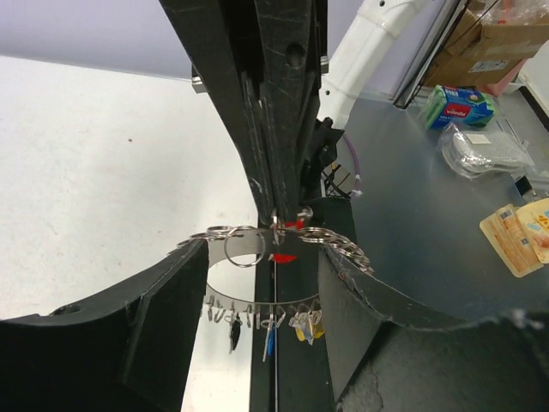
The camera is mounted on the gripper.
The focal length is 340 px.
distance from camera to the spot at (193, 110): 26.3 inches.
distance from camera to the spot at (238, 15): 5.2 inches.
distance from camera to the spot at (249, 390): 16.0 inches.
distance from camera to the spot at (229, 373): 16.2 inches.
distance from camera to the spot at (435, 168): 26.9 inches.
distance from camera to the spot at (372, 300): 3.3 inches.
